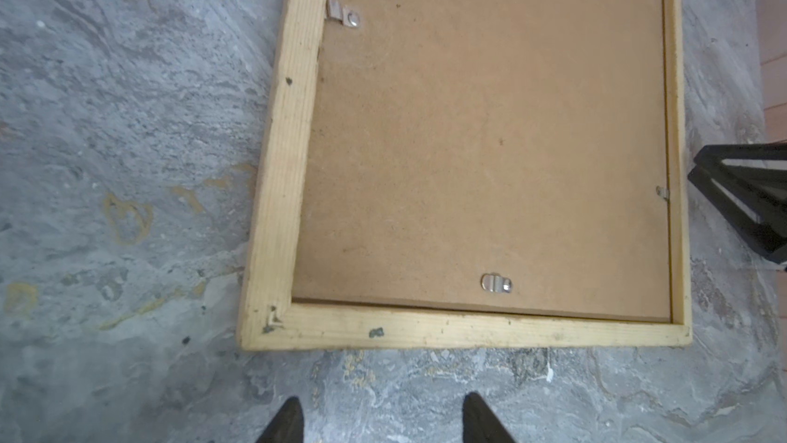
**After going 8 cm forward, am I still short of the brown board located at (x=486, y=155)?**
yep

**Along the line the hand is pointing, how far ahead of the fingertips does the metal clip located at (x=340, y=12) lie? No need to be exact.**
approximately 0.10 m

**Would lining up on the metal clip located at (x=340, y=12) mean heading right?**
nope

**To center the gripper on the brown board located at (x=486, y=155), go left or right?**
right

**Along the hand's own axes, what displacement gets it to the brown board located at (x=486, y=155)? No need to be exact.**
right 0.06 m, up 0.05 m and forward 0.11 m

